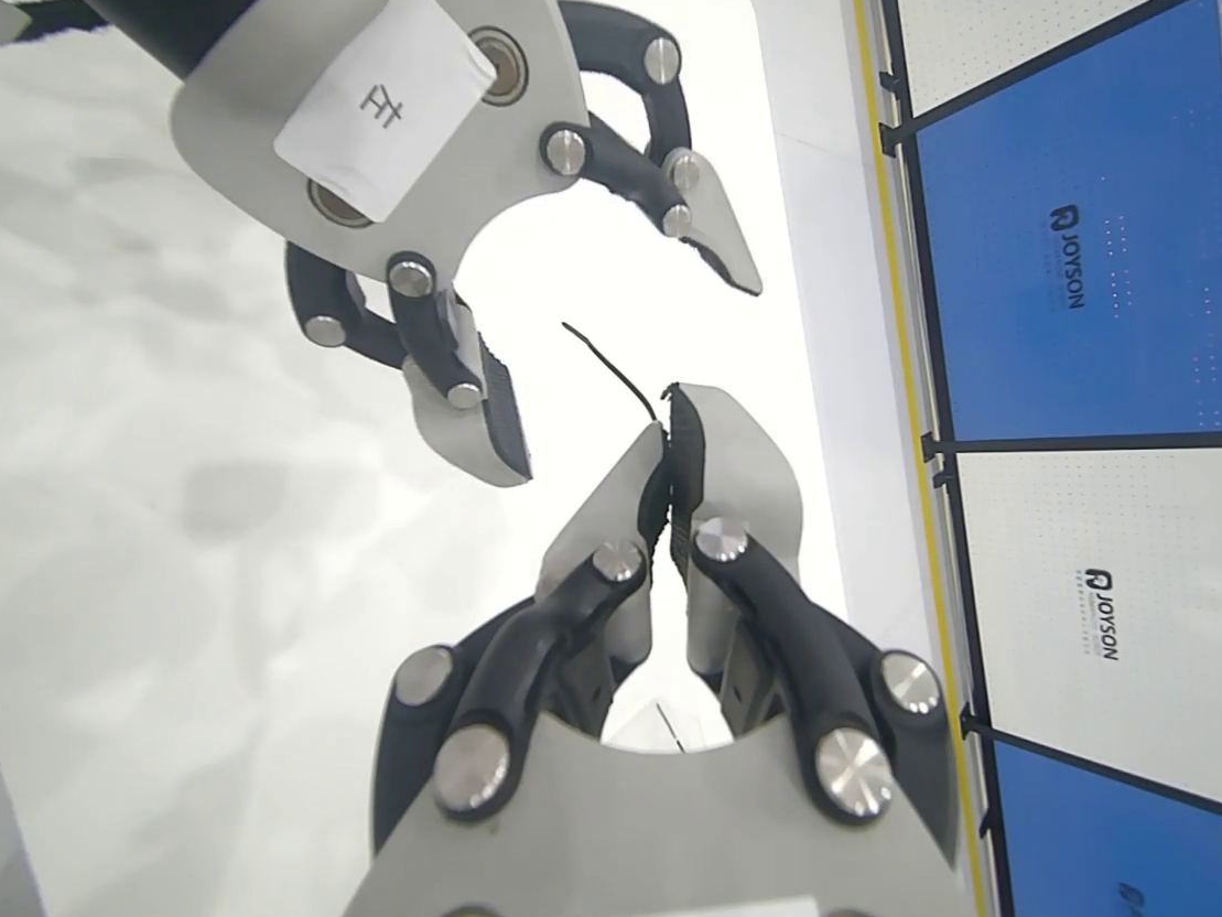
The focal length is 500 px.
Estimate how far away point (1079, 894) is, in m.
2.125
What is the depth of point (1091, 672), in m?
2.000
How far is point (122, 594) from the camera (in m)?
0.196
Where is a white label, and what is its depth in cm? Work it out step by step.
Position in the image: (375, 121)
Edge pixels: (323, 186), (454, 20)
Size in pixels = √((454 − 323)² + (186 − 20)²) = 211 px
Actual size ≈ 3.9 cm
Depth = focal length × actual size ÷ size in pixels = 500 × 3.9 ÷ 211 = 9.2 cm
